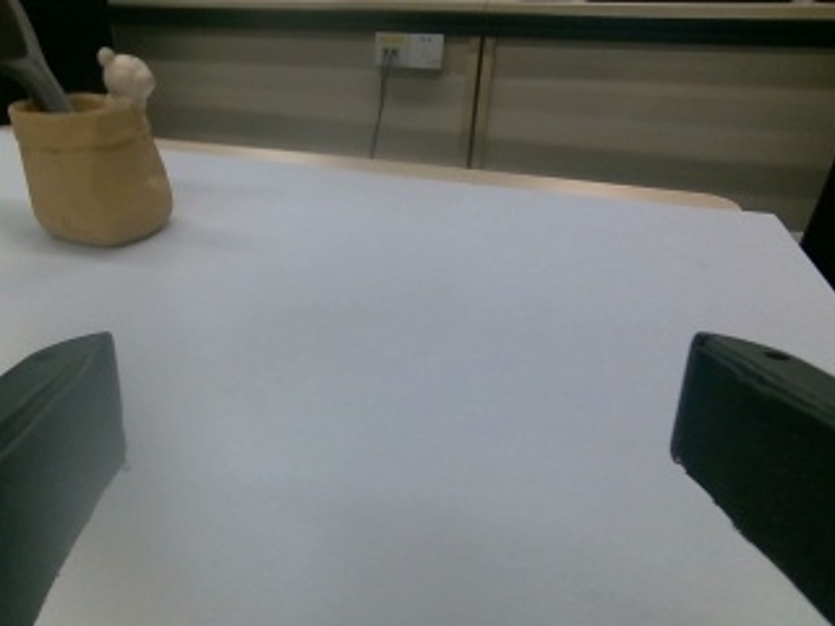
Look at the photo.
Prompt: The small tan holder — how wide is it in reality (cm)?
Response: 7.8 centimetres

